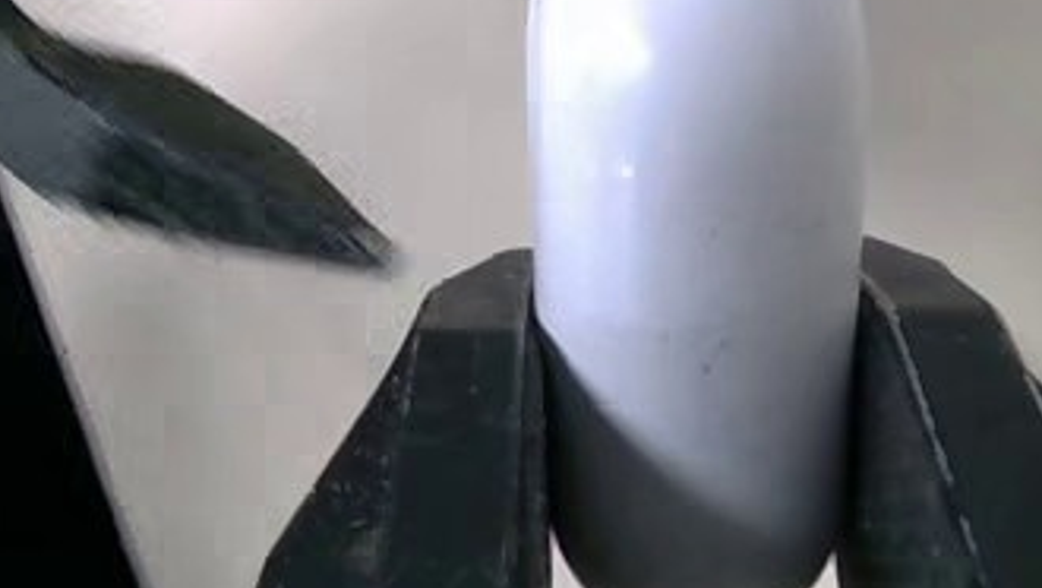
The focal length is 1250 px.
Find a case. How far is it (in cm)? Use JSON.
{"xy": [696, 153], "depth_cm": 7.1}
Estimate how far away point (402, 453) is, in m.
0.068
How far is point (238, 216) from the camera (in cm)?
12.1
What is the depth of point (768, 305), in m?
0.073
